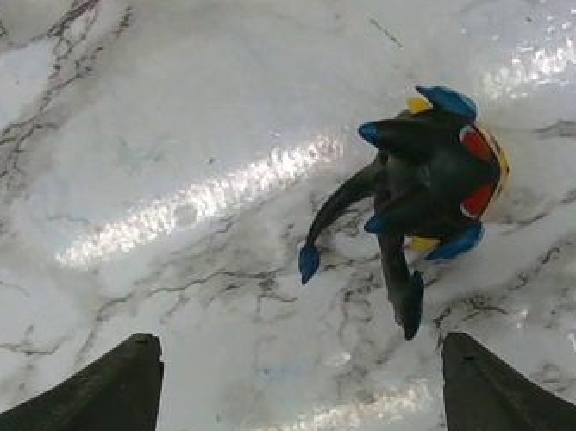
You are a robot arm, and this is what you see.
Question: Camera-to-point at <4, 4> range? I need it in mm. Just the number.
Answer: 269

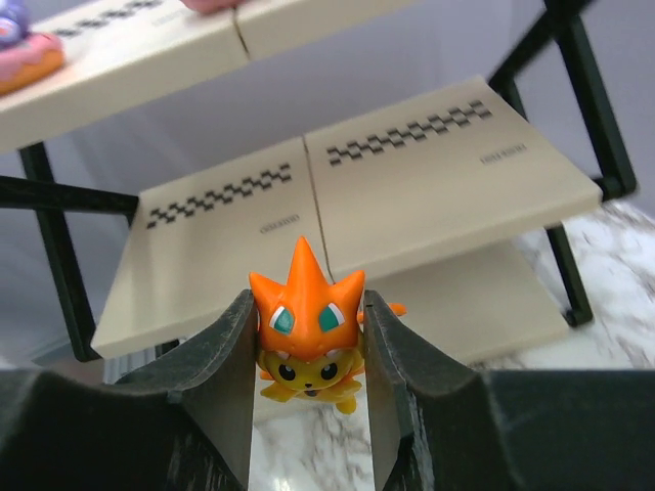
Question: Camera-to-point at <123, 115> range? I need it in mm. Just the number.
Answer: 559

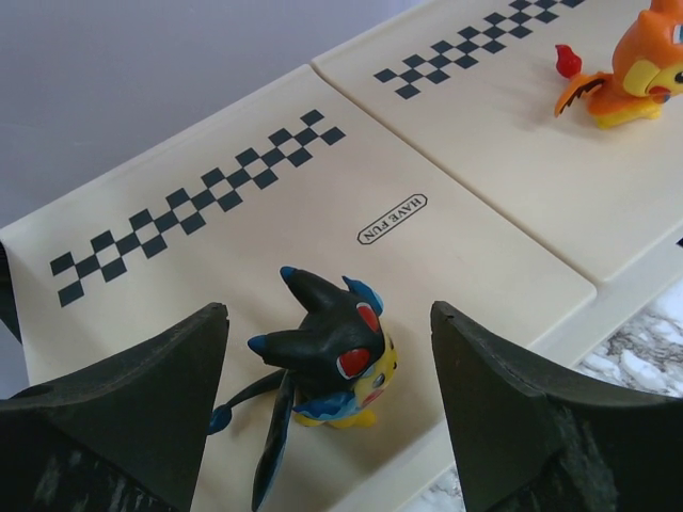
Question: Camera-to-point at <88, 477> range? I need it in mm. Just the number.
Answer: 69

